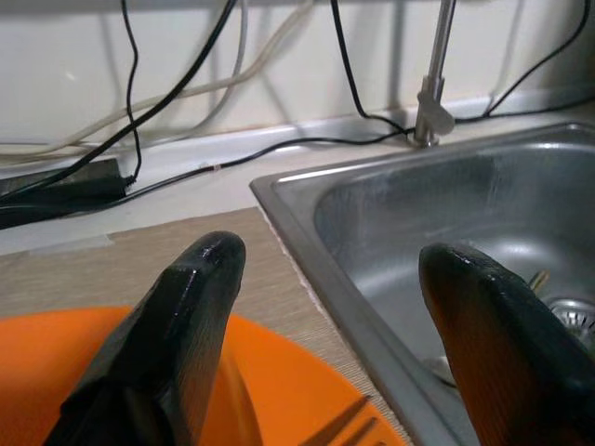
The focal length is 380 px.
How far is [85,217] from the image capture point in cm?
39.5

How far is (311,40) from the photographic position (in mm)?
473

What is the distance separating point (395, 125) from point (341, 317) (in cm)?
36.3

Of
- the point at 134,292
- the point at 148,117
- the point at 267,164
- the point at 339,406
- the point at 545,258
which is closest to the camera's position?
the point at 339,406

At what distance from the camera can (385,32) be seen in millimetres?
503

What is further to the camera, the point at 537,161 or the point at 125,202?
the point at 537,161

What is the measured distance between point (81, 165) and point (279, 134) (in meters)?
0.24

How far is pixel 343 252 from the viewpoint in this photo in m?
0.49

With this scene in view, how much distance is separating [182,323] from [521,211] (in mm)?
644

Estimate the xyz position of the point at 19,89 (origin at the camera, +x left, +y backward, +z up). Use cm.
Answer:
(28.7, -38.1, 13.4)

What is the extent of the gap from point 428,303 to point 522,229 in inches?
23.53

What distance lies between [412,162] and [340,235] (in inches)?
5.57

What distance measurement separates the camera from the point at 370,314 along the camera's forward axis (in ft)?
0.89

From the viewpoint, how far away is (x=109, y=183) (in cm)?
40.9

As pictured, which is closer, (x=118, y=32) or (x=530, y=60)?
(x=118, y=32)

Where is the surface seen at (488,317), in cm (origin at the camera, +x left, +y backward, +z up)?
(-3.6, -7.1, -1.8)

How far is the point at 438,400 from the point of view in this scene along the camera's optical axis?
21.0 cm

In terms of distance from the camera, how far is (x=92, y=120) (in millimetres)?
418

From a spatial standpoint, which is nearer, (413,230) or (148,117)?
(148,117)

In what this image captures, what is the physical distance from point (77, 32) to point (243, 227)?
0.26 meters

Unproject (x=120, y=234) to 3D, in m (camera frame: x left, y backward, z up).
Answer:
(0.175, -0.364, -0.013)

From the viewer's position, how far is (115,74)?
0.40 m

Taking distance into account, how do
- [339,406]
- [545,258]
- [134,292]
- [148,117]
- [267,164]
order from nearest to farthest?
[339,406], [134,292], [148,117], [267,164], [545,258]
